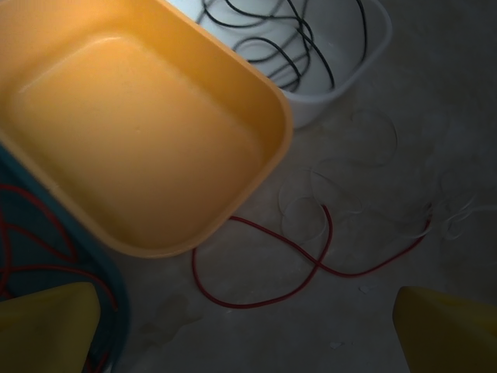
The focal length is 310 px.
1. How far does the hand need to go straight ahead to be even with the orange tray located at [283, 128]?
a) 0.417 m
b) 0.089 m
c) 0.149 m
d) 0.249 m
c) 0.149 m
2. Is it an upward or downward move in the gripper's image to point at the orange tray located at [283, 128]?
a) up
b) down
a) up
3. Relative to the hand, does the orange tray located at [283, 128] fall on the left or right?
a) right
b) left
a) right
